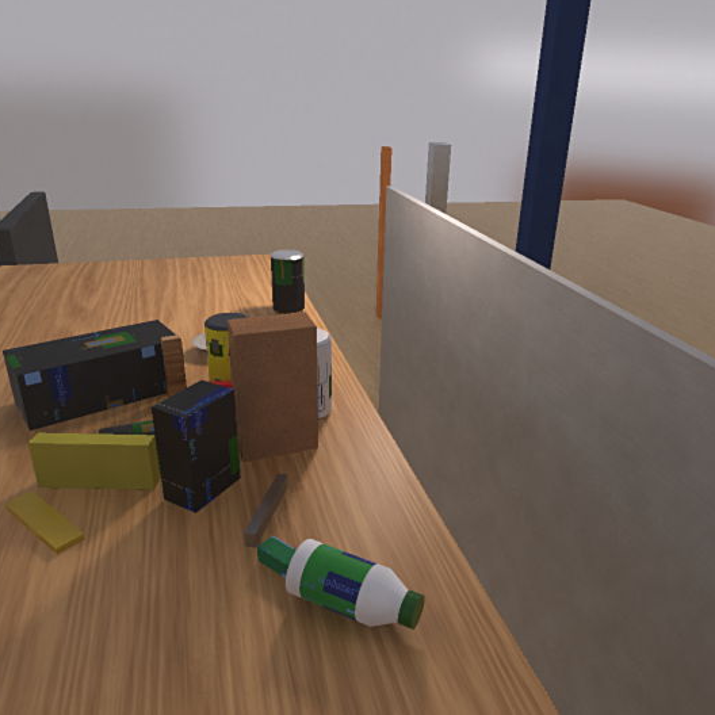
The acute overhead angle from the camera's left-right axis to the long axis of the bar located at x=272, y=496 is 78 deg.
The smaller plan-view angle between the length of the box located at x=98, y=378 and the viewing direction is 53 deg.
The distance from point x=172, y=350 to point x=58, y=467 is 0.23 metres.
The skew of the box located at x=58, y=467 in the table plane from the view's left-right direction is 2 deg.
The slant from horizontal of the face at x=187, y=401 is 0 deg.
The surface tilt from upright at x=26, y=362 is 90 deg.
